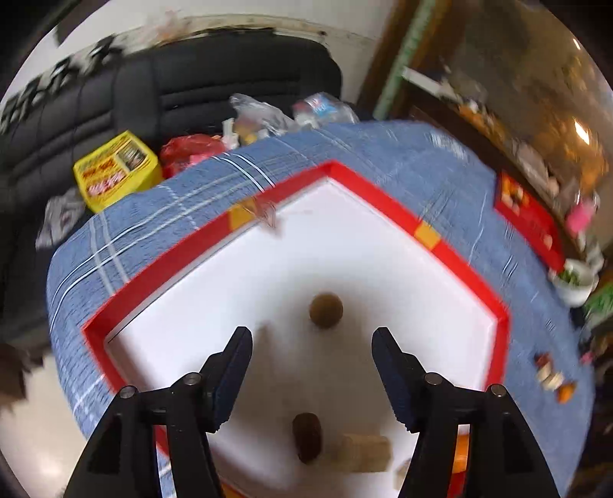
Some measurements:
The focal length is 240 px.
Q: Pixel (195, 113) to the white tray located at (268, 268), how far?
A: 89.5 centimeters
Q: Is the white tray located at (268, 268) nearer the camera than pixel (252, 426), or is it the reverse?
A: pixel (252, 426)
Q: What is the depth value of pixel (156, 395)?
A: 6.5 centimeters
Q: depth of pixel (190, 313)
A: 13.6 centimeters
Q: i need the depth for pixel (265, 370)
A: 13.1 centimeters
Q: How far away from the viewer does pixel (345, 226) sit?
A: 21.2 centimeters
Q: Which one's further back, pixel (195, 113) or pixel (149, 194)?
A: pixel (195, 113)
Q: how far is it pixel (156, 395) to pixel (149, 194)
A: 17.8 centimeters
